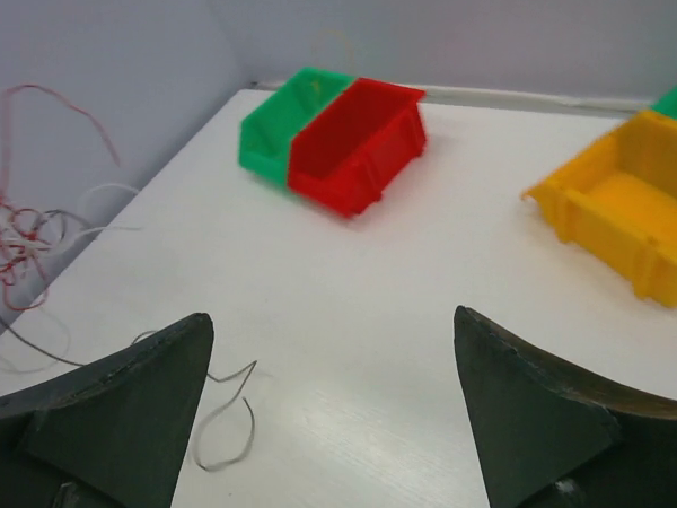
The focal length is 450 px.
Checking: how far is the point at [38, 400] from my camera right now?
3.0 inches.
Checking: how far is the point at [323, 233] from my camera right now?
22.5 inches.
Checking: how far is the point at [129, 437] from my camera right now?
3.6 inches.
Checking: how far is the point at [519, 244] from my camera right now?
18.1 inches.
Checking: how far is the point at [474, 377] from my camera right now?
4.8 inches.
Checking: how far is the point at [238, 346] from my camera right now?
19.9 inches.
